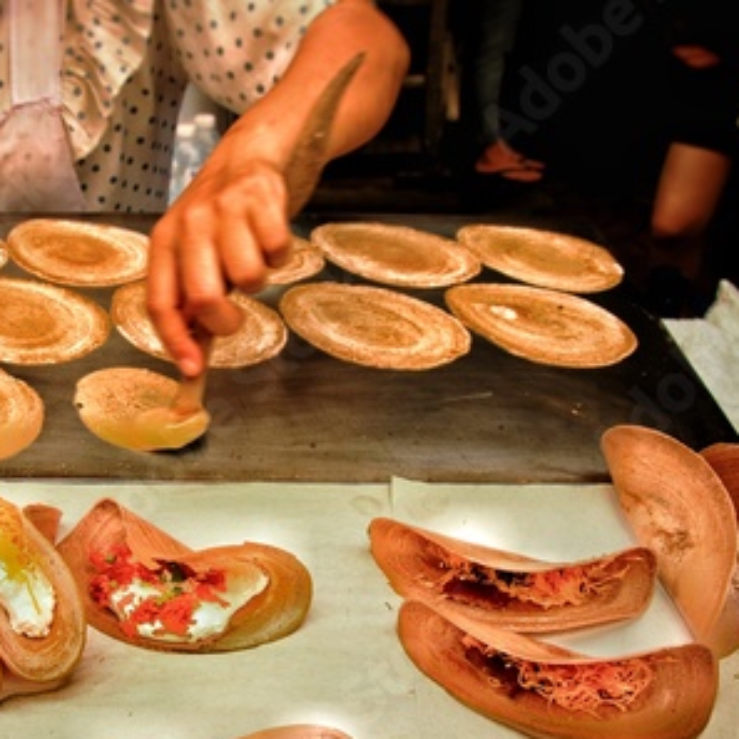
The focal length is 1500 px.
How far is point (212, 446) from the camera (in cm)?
73.9
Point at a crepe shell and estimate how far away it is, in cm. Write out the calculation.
Pixel: (566, 685)
Edges: (404, 648), (710, 715)
Span in the image = √((710 − 404)² + (715 − 648)²) = 313 px
True span ≈ 12.8 cm
Distance from the camera = focal length × true span / span in the image = 1500 × 12.8 / 313 = 61.3 cm
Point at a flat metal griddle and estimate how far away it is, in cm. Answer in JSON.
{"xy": [242, 409], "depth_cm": 76.5}
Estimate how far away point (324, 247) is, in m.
0.895
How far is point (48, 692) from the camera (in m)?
0.613
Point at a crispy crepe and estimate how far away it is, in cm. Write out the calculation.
Pixel: (374, 327)
Edges: (279, 304), (466, 347)
Span in the image = √((466 − 279)² + (347 − 304)²) = 192 px
True span ≈ 10.5 cm
Distance from the camera = focal length × true span / span in the image = 1500 × 10.5 / 192 = 82.0 cm
